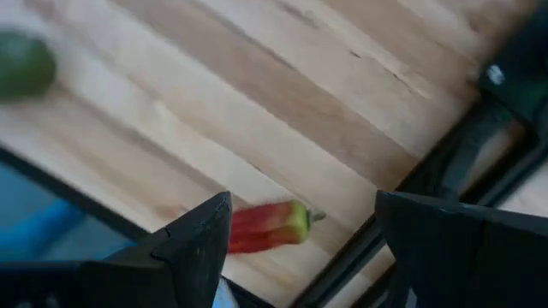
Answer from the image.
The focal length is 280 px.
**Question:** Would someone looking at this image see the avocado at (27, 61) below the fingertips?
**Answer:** No.

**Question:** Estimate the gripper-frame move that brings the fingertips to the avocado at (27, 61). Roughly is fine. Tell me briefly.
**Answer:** Shift 0.22m left, 0.05m up and 0.15m forward.

